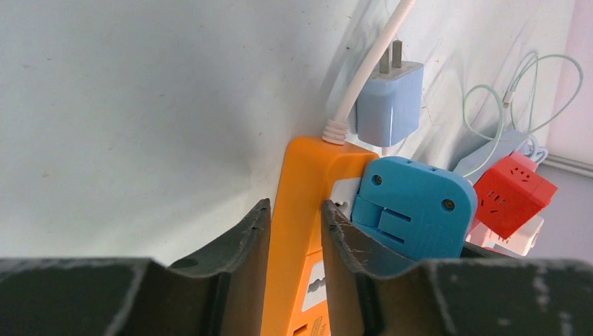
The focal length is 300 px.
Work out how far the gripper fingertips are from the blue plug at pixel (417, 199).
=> Looks like 5.9 centimetres.
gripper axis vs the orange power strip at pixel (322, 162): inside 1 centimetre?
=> No.
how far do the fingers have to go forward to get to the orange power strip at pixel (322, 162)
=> Roughly 1.5 centimetres.
